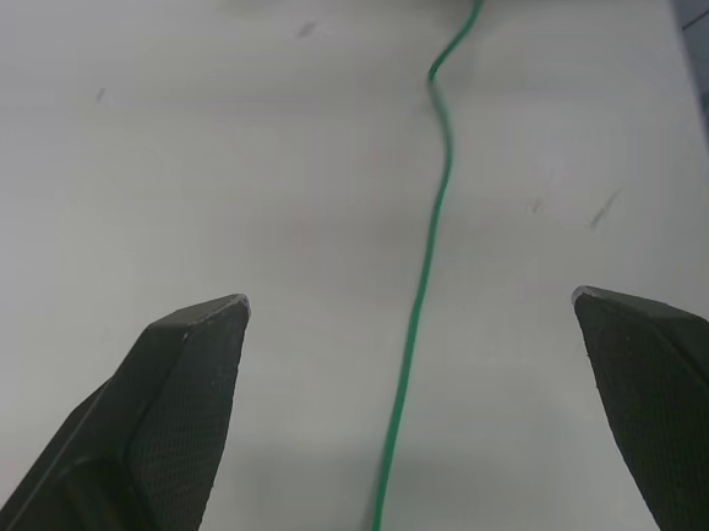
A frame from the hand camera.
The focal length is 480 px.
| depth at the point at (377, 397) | 14.8 centimeters |
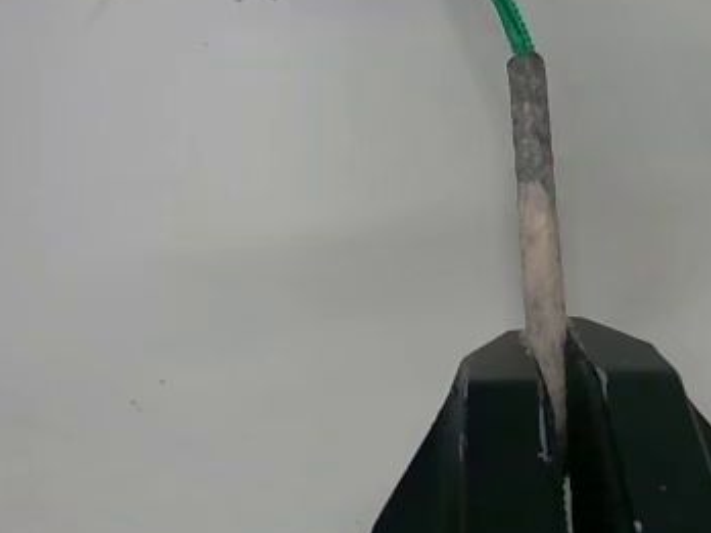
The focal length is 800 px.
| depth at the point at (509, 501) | 6.3 centimeters |
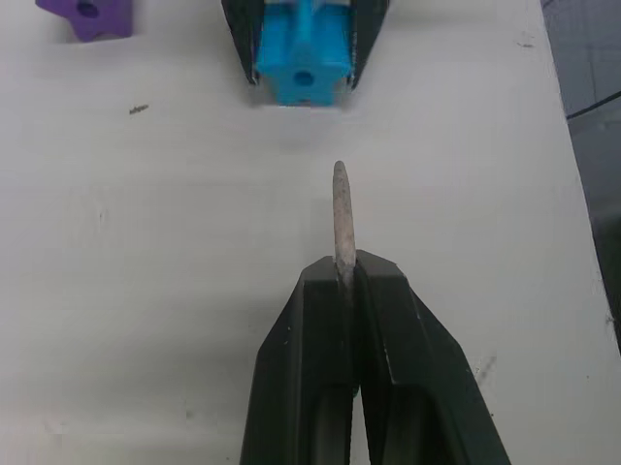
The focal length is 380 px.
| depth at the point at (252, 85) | 14.8 centimeters |
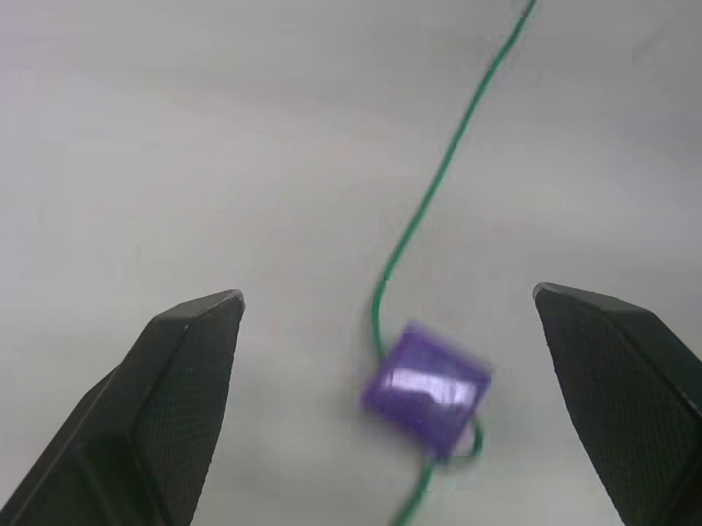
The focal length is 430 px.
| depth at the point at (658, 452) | 6.3 centimeters |
